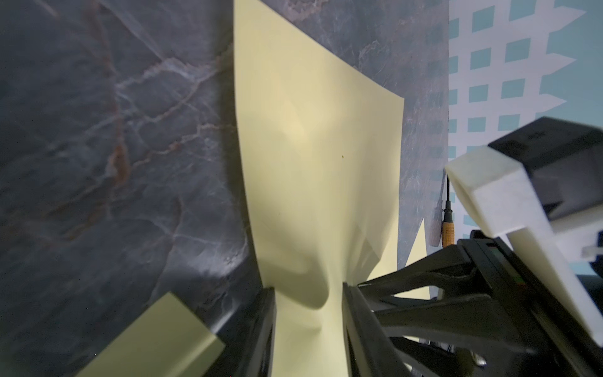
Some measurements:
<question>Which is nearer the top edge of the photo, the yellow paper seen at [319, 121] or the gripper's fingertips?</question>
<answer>the yellow paper seen at [319, 121]</answer>
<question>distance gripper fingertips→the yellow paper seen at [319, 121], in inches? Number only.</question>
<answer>3.2</answer>
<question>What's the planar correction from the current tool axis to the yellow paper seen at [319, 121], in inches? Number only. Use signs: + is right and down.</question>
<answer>(0.3, -2.6)</answer>
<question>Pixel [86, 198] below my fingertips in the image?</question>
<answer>no</answer>
